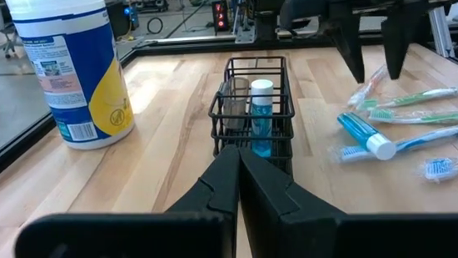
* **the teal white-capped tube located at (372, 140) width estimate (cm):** 2.5
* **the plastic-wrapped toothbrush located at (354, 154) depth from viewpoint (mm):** 335
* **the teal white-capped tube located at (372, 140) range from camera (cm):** 31.5
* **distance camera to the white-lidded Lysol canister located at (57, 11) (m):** 0.305
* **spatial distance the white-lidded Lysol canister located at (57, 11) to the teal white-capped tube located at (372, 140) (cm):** 39.4
